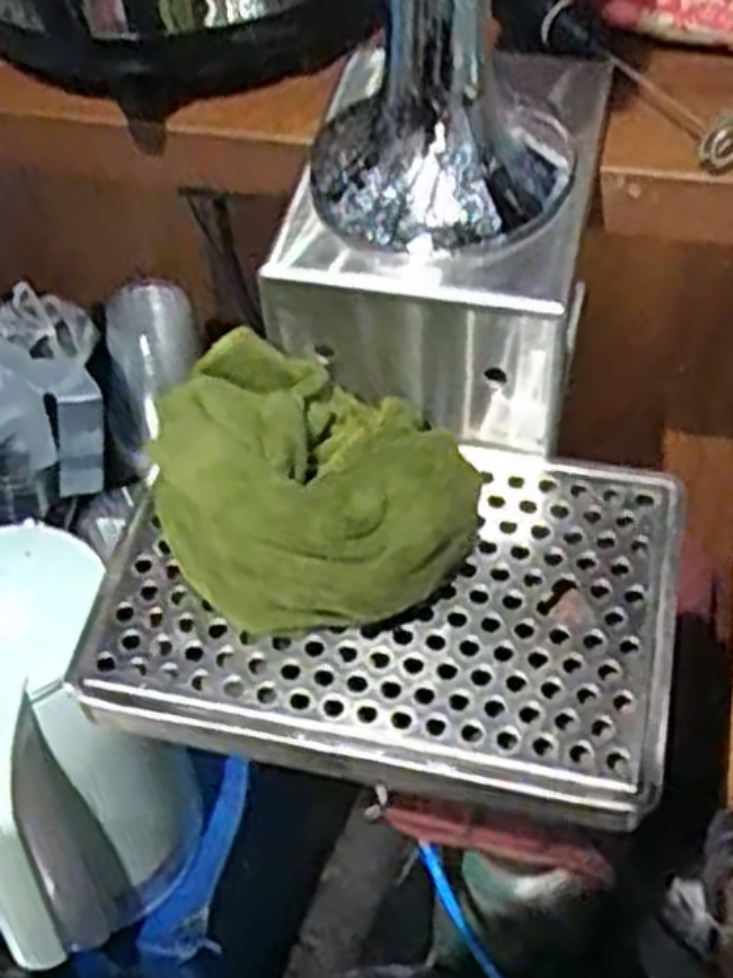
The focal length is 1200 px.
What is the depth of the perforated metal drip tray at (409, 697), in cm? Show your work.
Endpoints: (105, 577), (673, 660)
True size ~ 24.2 cm
Size in the image = sqrt((673 - 105)**2 + (660 - 577)**2) = 574 px
Depth = focal length * true size / size in the image = 1200 * 24.2 / 574 = 50.6 cm
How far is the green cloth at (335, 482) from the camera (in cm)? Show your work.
Endpoints: (148, 482), (482, 482)
True size ~ 13.9 cm
Size in the image = 482 - 148 = 334 px
Depth = focal length * true size / size in the image = 1200 * 13.9 / 334 = 49.9 cm
